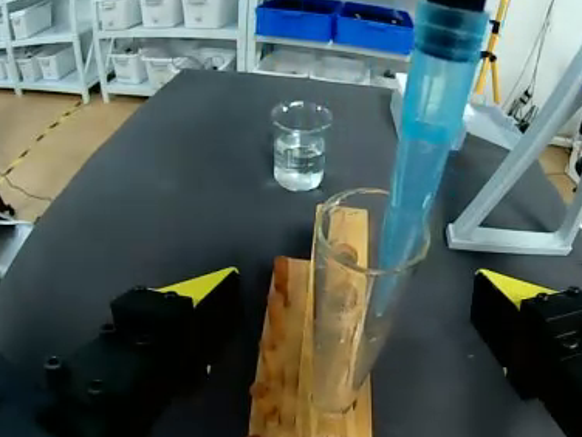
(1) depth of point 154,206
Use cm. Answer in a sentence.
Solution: The camera sees point 154,206 at a depth of 34.9 cm.
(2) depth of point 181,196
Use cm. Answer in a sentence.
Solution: The camera sees point 181,196 at a depth of 36.3 cm.
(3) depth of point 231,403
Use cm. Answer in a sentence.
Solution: The camera sees point 231,403 at a depth of 21.2 cm.
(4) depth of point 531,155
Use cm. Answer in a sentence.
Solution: The camera sees point 531,155 at a depth of 21.6 cm.
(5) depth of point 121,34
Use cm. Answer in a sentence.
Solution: The camera sees point 121,34 at a depth of 169.8 cm.
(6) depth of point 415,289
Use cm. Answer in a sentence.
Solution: The camera sees point 415,289 at a depth of 28.2 cm.
